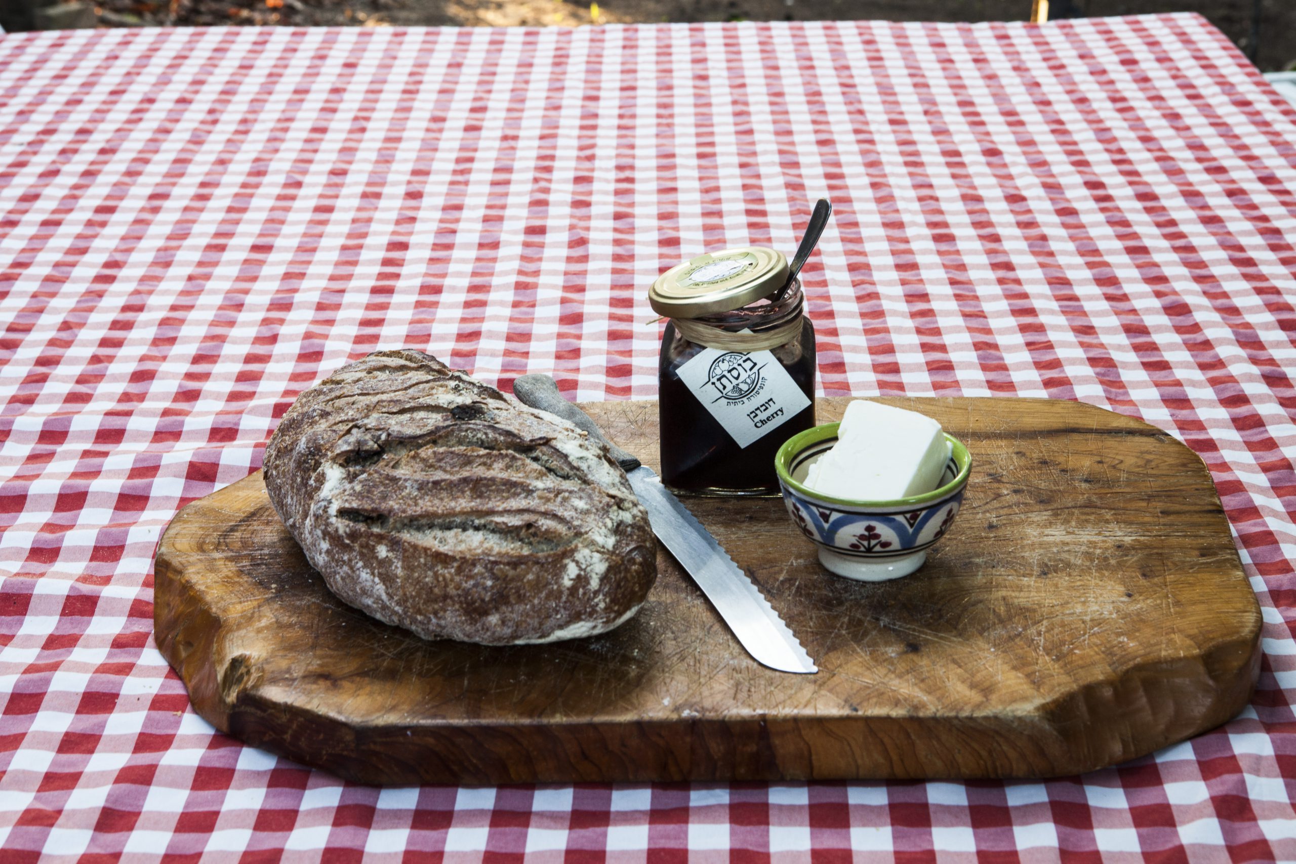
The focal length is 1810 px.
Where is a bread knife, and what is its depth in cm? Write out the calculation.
Pixel: (687, 543)
Endpoints: (534, 374), (806, 672)
Size in pixels = √((806 − 534)² + (672 − 374)²) = 403 px
Actual size ≈ 19.9 cm
Distance = focal length × actual size / size in pixels = 1810 × 19.9 / 403 = 89.4 cm
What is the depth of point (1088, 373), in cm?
119.1
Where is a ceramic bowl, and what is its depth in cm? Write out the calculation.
Pixel: (867, 522)
Endpoints: (784, 494), (947, 530)
Size in pixels = √((947 − 784)² + (530 − 494)²) = 167 px
Actual size ≈ 8.0 cm
Distance = focal length × actual size / size in pixels = 1810 × 8.0 / 167 = 86.7 cm
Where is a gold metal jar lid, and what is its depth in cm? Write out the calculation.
Pixel: (718, 281)
Endpoints: (648, 301), (787, 263)
Size in pixels = √((787 − 648)² + (301 − 263)²) = 144 px
Actual size ≈ 7.2 cm
Distance = focal length × actual size / size in pixels = 1810 × 7.2 / 144 = 90.5 cm
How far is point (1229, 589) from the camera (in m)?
0.880
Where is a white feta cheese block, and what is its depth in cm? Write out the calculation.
Pixel: (882, 455)
Endpoints: (806, 474), (946, 441)
Size in pixels = √((946 − 806)² + (474 − 441)²) = 144 px
Actual size ≈ 6.8 cm
Distance = focal length × actual size / size in pixels = 1810 × 6.8 / 144 = 85.5 cm
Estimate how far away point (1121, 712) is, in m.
0.823
